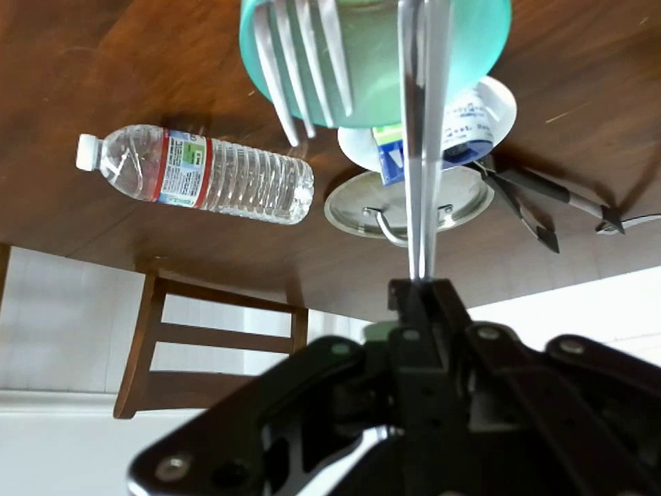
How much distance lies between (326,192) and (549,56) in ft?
0.856

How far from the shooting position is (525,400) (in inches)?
3.68

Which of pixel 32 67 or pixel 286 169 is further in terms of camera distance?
pixel 286 169

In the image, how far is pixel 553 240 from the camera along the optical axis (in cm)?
66.9

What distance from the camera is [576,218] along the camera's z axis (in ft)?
2.072

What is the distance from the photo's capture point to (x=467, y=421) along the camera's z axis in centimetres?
8.9

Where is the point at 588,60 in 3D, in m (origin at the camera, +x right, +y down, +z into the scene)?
(0.187, -0.136, 0.368)

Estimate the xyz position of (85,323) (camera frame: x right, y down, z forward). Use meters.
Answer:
(-0.592, 0.182, 1.218)

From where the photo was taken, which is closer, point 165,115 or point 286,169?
point 165,115

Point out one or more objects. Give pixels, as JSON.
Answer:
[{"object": "capped water bottle", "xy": [204, 176]}, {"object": "fork", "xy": [295, 69]}, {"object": "spoon", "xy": [432, 137]}]

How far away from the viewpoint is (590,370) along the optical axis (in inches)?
4.39

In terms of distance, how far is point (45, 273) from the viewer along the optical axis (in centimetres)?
118.9

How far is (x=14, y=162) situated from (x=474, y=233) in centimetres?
52.3

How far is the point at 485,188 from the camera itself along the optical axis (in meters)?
0.549

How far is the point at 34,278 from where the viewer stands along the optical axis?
1.172 metres

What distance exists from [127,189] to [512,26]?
0.315m

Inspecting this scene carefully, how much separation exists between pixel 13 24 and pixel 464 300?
83.6 cm

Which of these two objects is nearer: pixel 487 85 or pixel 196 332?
pixel 487 85
